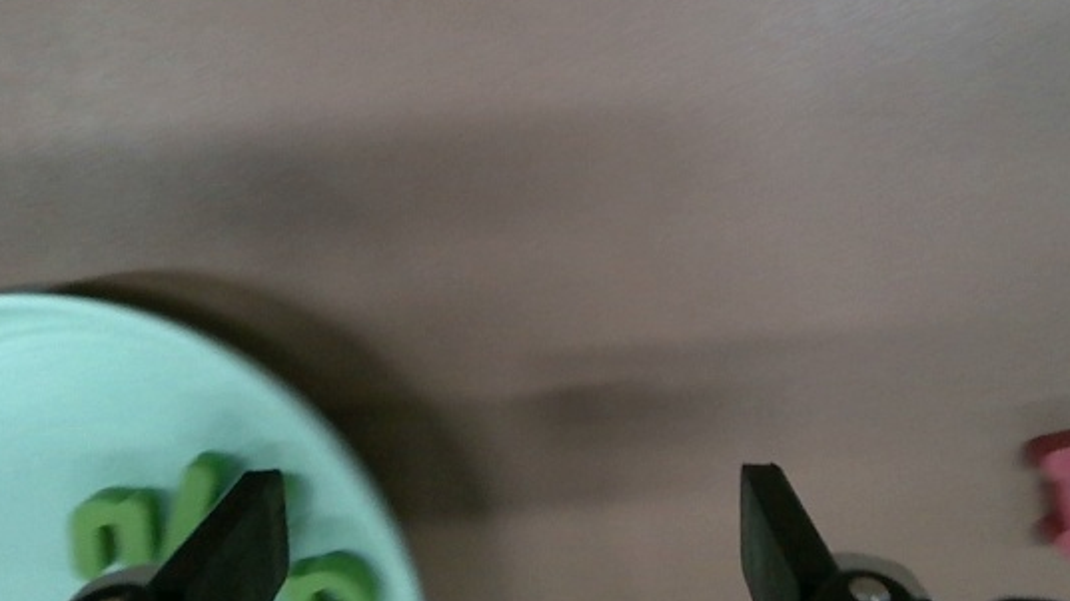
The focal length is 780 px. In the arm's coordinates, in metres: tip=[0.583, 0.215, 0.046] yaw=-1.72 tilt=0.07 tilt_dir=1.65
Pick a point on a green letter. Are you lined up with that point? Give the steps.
Green letter: at (332, 592)
Spot straight below the gripper: (537, 385)
Offset right in the picture ≈ -0.060 m
Offset up in the picture ≈ -0.061 m
Picture right, in the arm's axes = (cos(yaw), sin(yaw)) = (cos(-1.72), sin(-1.72)) = (-0.149, -0.989)
Picture up, in the arm's axes = (-sin(yaw), cos(yaw)) = (0.989, -0.149)
Move = offset right × picture right + offset up × picture up = -0.060 × (-0.149, -0.989) + (-0.061) × (0.989, -0.149) = (-0.051, 0.068) m
Goal = tip + move = (0.583, 0.215) + (-0.051, 0.068) = (0.532, 0.283) m
Distance to move = √((-0.051)² + 0.068²) = 0.085 m
Lined up (within 0.02 m)? 0.085 ≥ 0.02, so no
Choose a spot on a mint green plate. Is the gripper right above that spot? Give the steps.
Mint green plate: at (56, 398)
Spot straight below the gripper: (537, 385)
Offset right in the picture ≈ -0.138 m
Offset up in the picture ≈ -0.004 m
Picture right, in the arm's axes = (cos(yaw), sin(yaw)) = (cos(-1.72), sin(-1.72)) = (-0.149, -0.989)
Picture up, in the arm's axes = (-sin(yaw), cos(yaw)) = (0.989, -0.149)
Move = offset right × picture right + offset up × picture up = -0.138 × (-0.149, -0.989) + (-0.004) × (0.989, -0.149) = (0.017, 0.137) m
Goal = tip + move = (0.583, 0.215) + (0.017, 0.137) = (0.600, 0.352) m
Distance to move = √(0.017² + 0.137²) = 0.138 m
Lined up (within 0.02 m)? 0.138 ≥ 0.02, so no
